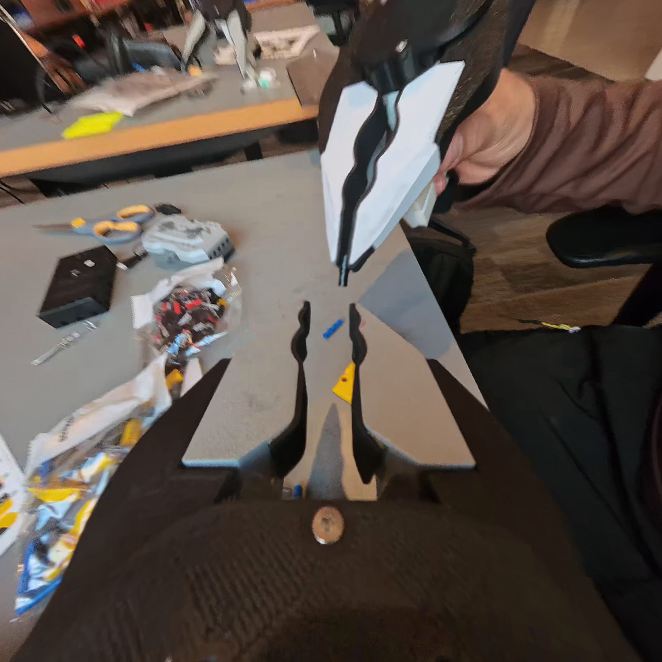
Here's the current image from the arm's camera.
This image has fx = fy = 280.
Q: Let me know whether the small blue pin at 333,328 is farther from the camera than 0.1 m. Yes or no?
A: yes
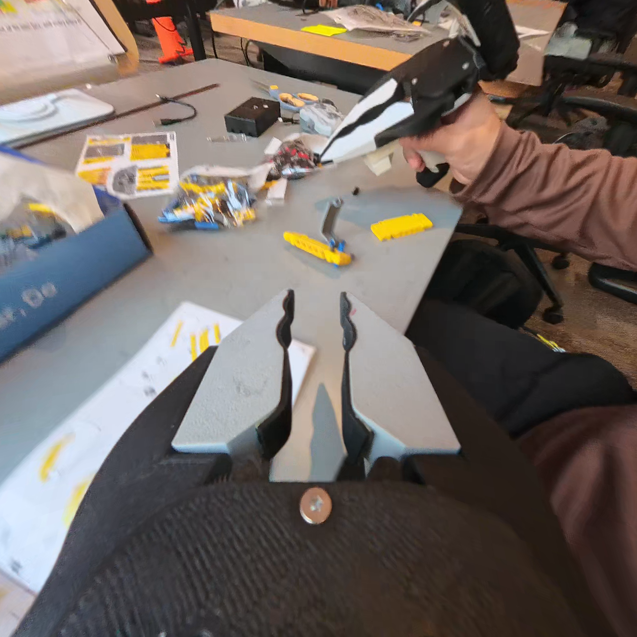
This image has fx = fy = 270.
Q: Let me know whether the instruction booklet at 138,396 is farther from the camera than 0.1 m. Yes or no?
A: yes
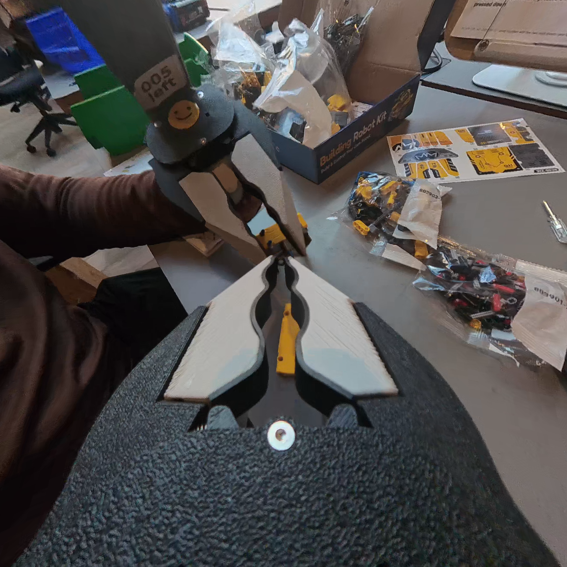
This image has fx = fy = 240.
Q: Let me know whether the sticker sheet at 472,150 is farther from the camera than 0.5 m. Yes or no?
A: no
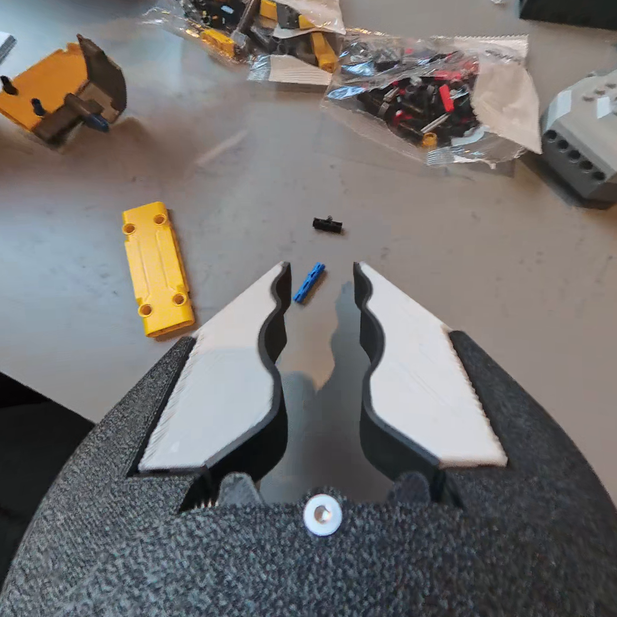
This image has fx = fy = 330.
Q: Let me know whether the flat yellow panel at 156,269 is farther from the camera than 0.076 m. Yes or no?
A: yes
